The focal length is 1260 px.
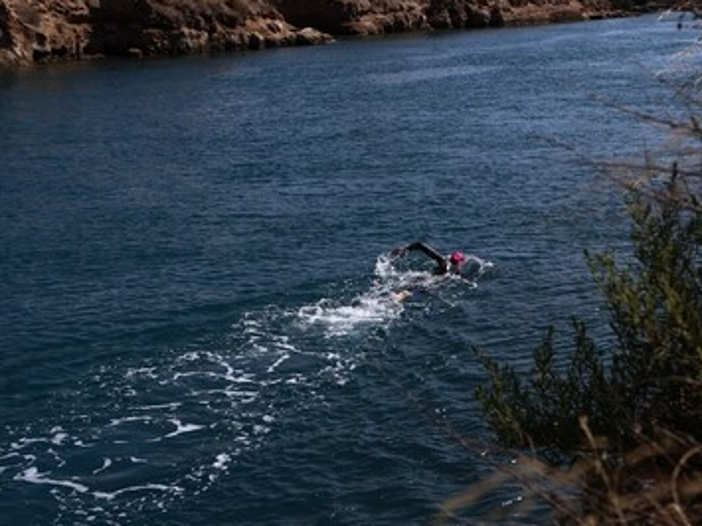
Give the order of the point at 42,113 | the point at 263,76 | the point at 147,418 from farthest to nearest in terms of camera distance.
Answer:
the point at 263,76 → the point at 42,113 → the point at 147,418

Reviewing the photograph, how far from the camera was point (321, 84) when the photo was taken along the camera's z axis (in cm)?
5051

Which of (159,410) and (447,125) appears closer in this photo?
(159,410)

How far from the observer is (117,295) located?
1989 centimetres

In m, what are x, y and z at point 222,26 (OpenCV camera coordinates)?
(-7.27, -13.40, 71.90)

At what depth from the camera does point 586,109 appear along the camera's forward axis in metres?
34.5

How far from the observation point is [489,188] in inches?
1031

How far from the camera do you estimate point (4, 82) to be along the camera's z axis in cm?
5274

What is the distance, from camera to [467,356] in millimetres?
16048

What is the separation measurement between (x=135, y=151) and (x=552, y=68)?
21.1 m

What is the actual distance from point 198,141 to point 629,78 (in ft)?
45.1

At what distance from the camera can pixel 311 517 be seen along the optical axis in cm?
1201

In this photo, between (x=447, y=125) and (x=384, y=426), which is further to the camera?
(x=447, y=125)

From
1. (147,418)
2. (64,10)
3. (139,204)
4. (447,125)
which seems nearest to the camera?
(147,418)

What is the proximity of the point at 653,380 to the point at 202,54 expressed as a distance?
63344 millimetres

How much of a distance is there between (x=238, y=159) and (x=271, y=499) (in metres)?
21.1

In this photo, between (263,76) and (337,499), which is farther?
(263,76)

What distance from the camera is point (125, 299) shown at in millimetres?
19581

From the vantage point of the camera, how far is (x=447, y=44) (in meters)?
72.2

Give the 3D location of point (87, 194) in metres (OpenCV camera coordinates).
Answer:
(-5.83, -1.52, 28.34)

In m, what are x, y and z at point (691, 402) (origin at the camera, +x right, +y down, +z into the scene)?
(1.73, 0.71, 6.32)

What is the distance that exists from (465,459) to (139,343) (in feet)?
20.8
